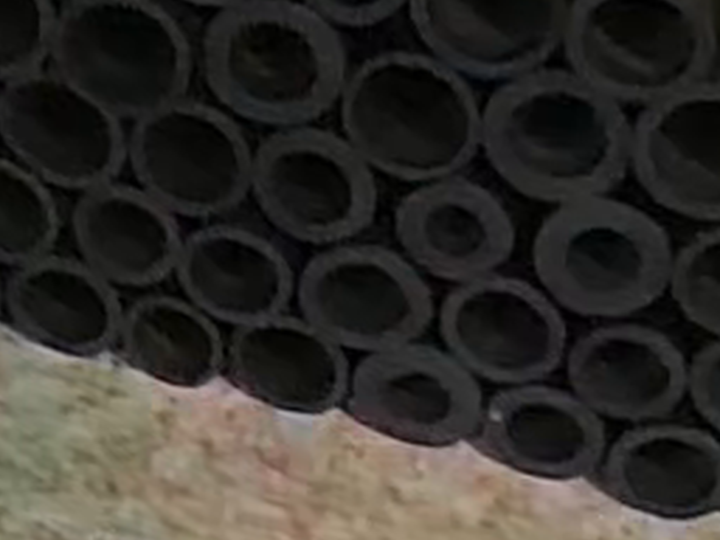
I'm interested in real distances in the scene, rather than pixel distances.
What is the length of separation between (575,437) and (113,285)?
20.9 centimetres

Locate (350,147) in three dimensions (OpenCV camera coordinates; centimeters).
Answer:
(-0.4, -4.7, 64.2)

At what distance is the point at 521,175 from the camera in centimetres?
63.4

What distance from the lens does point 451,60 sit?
614mm

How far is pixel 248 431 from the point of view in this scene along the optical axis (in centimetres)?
72.2

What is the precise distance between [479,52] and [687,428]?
18.1 cm

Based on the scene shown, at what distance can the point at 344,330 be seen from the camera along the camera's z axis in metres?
0.701

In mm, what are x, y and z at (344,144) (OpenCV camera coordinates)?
(-6, -48, 641)

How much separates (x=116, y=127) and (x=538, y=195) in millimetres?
172

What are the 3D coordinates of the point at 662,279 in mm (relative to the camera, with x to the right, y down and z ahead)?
(113, 4, 638)

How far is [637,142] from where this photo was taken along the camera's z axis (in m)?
0.607

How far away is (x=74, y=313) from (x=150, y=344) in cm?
3.8

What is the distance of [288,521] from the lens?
2.229 ft

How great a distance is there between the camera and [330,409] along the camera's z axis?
736 mm

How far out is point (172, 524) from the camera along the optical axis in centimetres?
67.2

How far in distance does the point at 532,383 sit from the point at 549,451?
0.120ft

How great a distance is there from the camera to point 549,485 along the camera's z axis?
2.330ft
